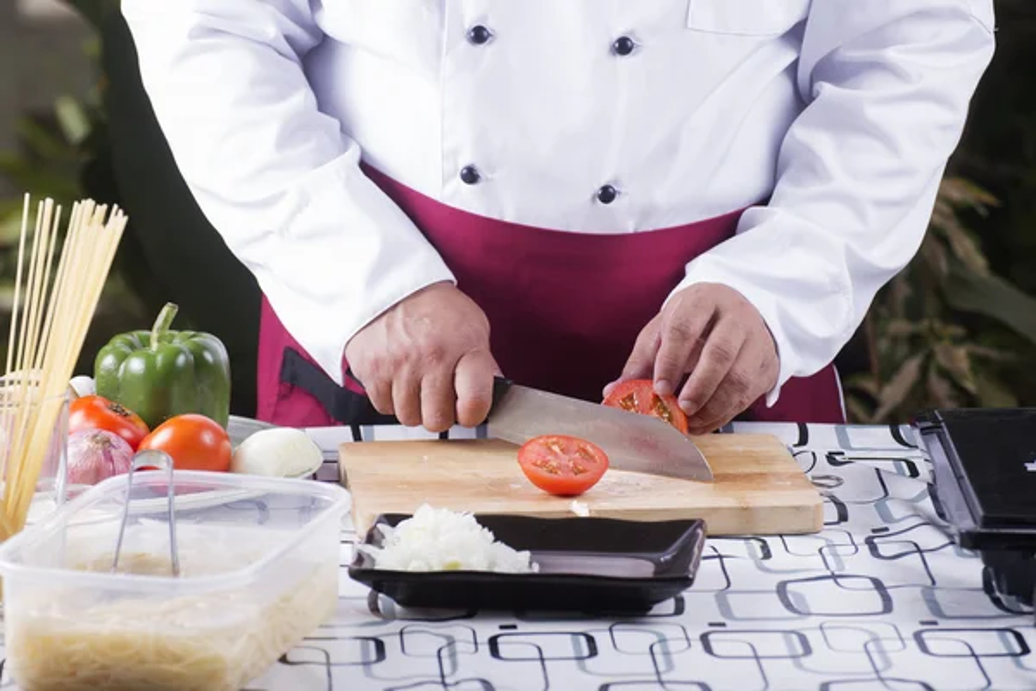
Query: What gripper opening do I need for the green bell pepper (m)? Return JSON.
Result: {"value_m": 0.09}
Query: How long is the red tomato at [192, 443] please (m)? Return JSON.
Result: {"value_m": 0.06}
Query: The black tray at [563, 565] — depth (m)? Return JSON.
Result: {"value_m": 1.37}
